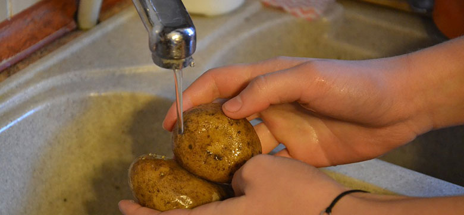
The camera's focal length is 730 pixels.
1. How distant is the spot at pixel column 254, row 42 from the wet potato at column 171, row 185, in meters? Answer in JSON.
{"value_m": 0.278}
2. Not the pixel distance, the real one: how far is the spot at pixel column 9, row 25 from the spot at pixel column 78, row 84, in meters? Answer in JSON.
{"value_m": 0.078}
3. From where the camera sits, does the spot at pixel column 9, row 25 lie nearer than the wet potato at column 171, row 185? Answer in JSON.
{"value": false}
4. Can you tell me which is farther away, the spot at pixel column 254, row 42 or the spot at pixel column 28, row 141? Answer in JSON.
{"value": "spot at pixel column 254, row 42"}
